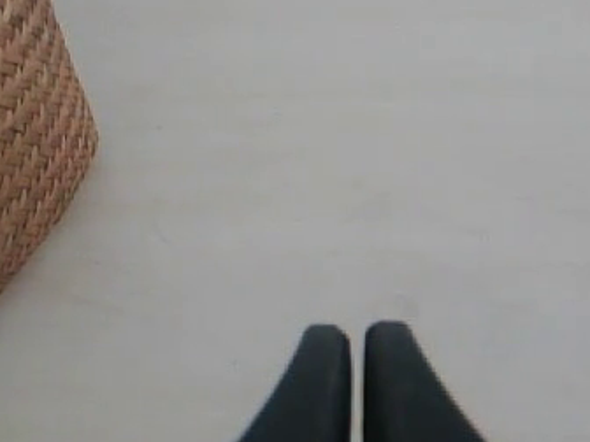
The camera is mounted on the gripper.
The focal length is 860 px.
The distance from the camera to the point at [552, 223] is 376 mm.
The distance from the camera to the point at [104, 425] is 327 mm.
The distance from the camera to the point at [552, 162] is 406 mm.
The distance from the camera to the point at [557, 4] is 514 mm.
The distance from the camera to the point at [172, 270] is 381 mm.
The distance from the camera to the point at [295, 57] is 501 mm.
